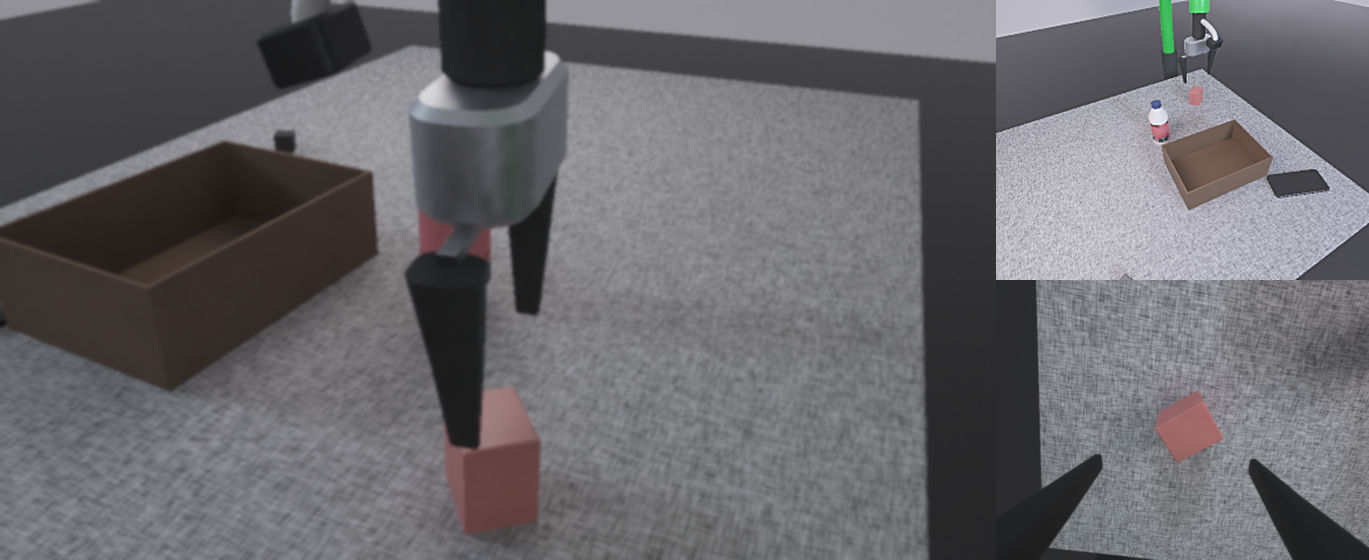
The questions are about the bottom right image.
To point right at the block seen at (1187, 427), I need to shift nine millimetres to the right and fifteen millimetres up.
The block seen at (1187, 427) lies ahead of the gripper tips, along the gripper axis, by thirty-nine millimetres.
